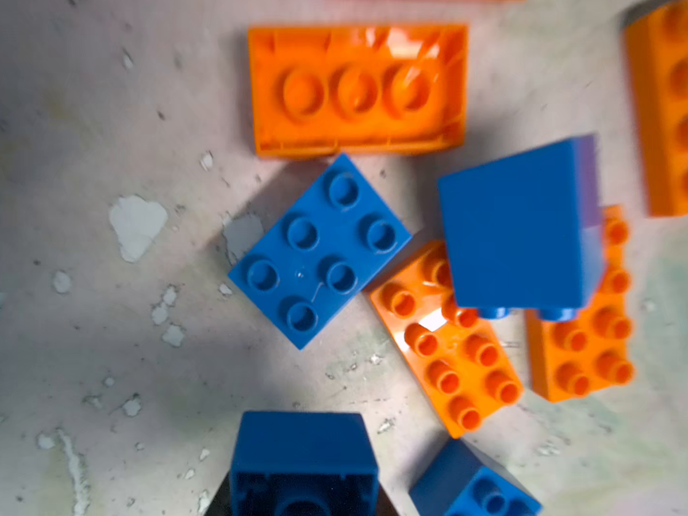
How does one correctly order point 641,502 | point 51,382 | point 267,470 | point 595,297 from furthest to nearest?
point 641,502 > point 595,297 > point 51,382 > point 267,470

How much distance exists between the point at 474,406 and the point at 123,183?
0.14 m

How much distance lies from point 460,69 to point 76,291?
14.0 centimetres

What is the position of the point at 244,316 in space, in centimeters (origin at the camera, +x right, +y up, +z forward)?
(-3.6, -2.0, 11.1)

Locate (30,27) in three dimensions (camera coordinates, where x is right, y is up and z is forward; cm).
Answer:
(-9.4, 6.4, 9.1)

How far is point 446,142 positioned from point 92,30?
112 mm

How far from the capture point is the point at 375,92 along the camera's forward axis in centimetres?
10.7

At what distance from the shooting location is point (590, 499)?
0.15 m

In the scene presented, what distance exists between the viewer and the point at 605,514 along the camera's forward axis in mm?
154

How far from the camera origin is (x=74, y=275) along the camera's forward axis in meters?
0.10

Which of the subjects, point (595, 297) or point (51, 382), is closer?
point (51, 382)

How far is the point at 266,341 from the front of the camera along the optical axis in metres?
0.11

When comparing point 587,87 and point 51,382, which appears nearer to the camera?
point 51,382

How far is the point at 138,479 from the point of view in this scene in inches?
4.19

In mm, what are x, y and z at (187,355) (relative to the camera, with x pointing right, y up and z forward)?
(-57, -33, 108)

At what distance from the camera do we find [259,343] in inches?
4.45

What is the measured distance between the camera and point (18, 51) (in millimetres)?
91

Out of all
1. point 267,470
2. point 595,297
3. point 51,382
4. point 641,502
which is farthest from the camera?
point 641,502

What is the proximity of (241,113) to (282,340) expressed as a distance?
0.07 meters

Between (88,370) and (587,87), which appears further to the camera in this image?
(587,87)

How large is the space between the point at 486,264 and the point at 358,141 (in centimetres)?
5.2

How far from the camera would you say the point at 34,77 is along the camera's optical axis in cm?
9.2

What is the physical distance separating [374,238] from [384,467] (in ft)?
0.29
